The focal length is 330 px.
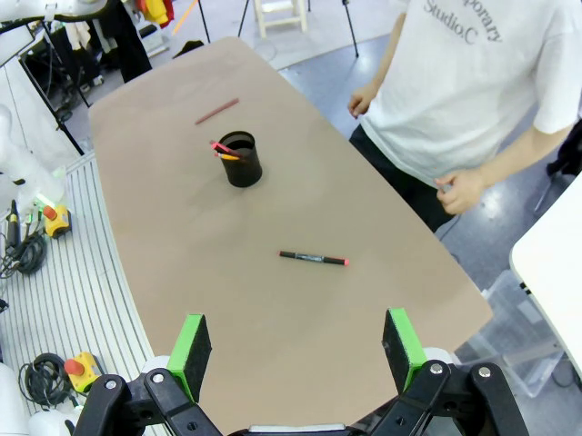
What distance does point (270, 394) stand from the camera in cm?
51.9

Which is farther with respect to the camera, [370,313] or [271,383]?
[370,313]

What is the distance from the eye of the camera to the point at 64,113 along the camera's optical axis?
244.5cm

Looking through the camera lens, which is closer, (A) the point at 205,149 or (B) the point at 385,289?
(B) the point at 385,289

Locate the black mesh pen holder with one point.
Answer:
(242, 160)

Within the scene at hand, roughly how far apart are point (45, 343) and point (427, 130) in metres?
1.161

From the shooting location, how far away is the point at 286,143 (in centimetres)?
78.6

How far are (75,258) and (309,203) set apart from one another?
715mm

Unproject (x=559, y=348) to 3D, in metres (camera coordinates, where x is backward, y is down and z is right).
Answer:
(-0.604, 0.319, 0.697)

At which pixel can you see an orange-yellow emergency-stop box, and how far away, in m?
(55, 218), 0.847 m

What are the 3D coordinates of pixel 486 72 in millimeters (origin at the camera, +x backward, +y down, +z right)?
(-502, -292, 371)

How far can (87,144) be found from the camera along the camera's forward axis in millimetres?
2097

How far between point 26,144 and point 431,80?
57.67 inches

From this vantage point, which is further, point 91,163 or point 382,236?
point 91,163

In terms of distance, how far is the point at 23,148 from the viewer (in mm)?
775

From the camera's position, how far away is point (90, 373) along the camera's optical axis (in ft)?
2.034

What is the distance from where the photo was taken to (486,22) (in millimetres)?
437

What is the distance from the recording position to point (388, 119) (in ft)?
2.567

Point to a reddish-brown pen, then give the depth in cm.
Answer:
(216, 110), 86.9 cm

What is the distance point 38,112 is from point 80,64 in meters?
1.996
